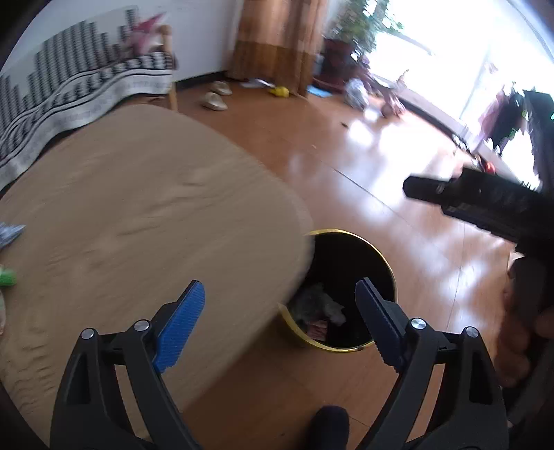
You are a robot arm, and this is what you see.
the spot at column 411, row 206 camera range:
91.7 cm
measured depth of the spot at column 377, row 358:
48.7 cm
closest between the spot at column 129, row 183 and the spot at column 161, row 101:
The spot at column 129, row 183
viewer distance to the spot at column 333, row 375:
45.6 cm
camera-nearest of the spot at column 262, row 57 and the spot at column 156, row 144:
The spot at column 156, row 144
